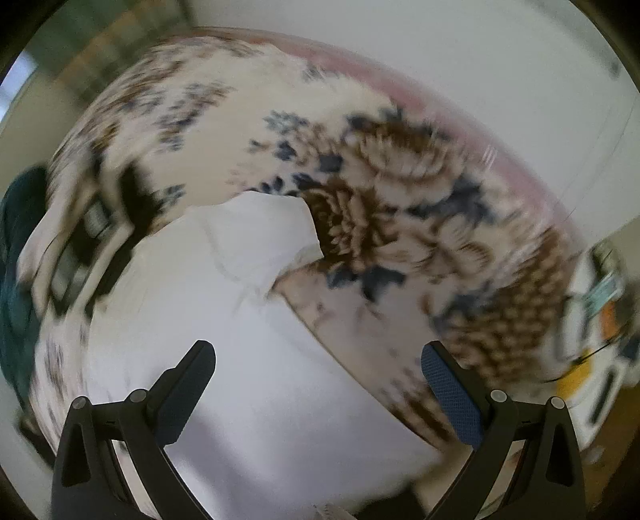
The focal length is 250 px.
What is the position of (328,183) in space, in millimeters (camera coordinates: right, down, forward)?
(10, -114, 310)

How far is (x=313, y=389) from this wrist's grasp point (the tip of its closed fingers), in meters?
0.152

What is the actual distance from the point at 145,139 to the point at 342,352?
58.0 cm

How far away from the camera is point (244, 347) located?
264 mm

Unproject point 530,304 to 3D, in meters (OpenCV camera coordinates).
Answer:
(0.283, 0.046, 0.238)

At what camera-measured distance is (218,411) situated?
0.823 ft

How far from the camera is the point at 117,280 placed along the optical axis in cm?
30.5

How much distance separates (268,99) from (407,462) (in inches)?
23.91

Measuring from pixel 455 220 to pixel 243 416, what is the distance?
360 millimetres

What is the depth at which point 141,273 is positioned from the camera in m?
0.298

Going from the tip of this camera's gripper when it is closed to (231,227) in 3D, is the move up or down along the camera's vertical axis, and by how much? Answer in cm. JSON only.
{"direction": "up", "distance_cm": 9.2}

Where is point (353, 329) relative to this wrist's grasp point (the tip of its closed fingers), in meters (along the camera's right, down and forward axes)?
(0.035, 0.028, 0.135)

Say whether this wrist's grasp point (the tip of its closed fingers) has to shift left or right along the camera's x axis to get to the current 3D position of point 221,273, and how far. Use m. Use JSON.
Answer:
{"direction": "left", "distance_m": 0.121}

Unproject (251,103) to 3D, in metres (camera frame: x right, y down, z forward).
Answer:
(-0.129, -0.310, 0.366)

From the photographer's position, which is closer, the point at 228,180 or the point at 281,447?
the point at 281,447

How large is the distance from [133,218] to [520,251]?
61.7 centimetres

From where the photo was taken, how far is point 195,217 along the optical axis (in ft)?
1.016

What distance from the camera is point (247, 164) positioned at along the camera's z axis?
0.340 m

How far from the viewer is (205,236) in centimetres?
29.8

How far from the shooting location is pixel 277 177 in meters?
0.325

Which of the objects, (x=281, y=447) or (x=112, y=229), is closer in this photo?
(x=281, y=447)

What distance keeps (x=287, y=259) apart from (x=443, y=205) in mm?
212

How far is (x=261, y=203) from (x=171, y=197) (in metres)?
0.180

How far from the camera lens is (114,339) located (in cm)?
28.3
